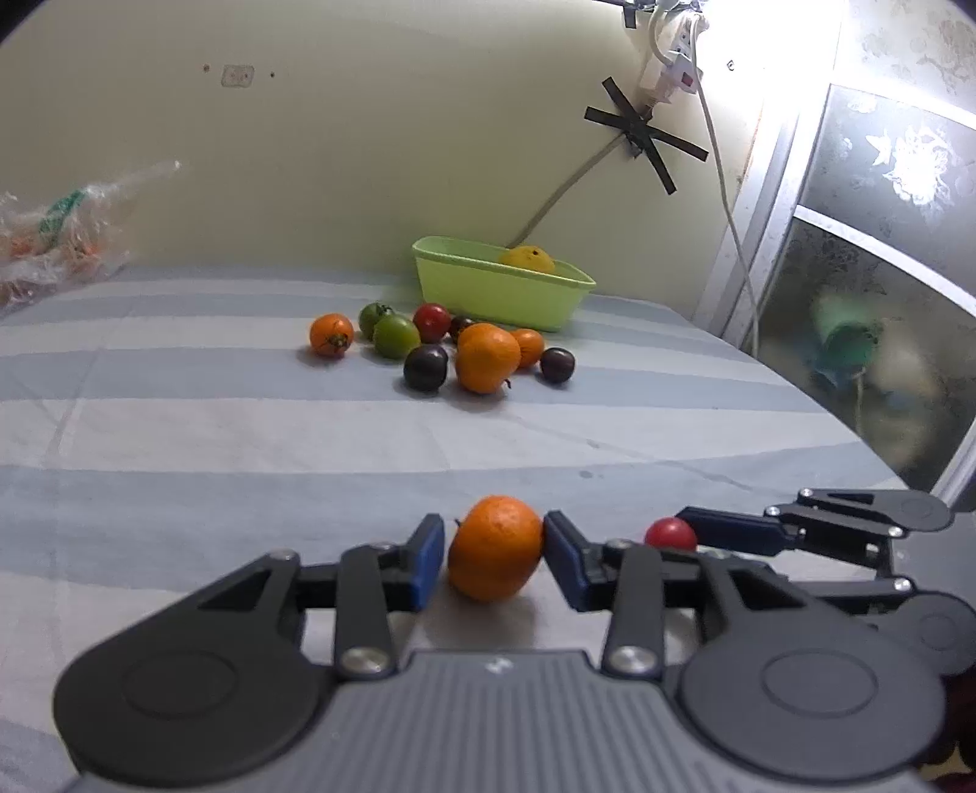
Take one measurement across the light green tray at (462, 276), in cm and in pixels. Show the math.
Physical span ≈ 15.1 cm
Opposite edges: (416, 267), (579, 302)
Span in pixels = √((579 − 416)² + (302 − 267)²) = 167 px
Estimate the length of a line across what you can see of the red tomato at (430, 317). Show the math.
Physical span ≈ 2.9 cm
Opposite edges: (424, 303), (441, 338)
Span in pixels = √((441 − 424)² + (338 − 303)²) = 39 px
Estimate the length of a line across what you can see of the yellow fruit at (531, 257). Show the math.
Physical span ≈ 5.5 cm
Opposite edges: (505, 252), (554, 262)
Span in pixels = √((554 − 505)² + (262 − 252)²) = 50 px
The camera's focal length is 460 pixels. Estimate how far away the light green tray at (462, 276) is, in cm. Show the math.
Distance from the camera = focal length × physical span ÷ span in pixels = 460 × 15.1 ÷ 167 = 41.6 cm
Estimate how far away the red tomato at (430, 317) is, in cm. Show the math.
Distance from the camera = focal length × physical span ÷ span in pixels = 460 × 2.9 ÷ 39 = 34.2 cm
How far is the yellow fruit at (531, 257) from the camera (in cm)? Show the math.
Distance from the camera = focal length × physical span ÷ span in pixels = 460 × 5.5 ÷ 50 = 50.6 cm
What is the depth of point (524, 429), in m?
0.262
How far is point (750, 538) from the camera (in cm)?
17.5
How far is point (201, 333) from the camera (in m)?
0.269
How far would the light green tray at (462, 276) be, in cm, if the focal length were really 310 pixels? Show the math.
Distance from the camera = focal length × physical span ÷ span in pixels = 310 × 15.1 ÷ 167 = 28.0 cm
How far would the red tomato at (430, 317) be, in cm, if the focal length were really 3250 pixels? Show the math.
Distance from the camera = focal length × physical span ÷ span in pixels = 3250 × 2.9 ÷ 39 = 241.7 cm
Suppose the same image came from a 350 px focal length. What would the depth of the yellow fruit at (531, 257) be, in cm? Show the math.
Distance from the camera = focal length × physical span ÷ span in pixels = 350 × 5.5 ÷ 50 = 38.5 cm
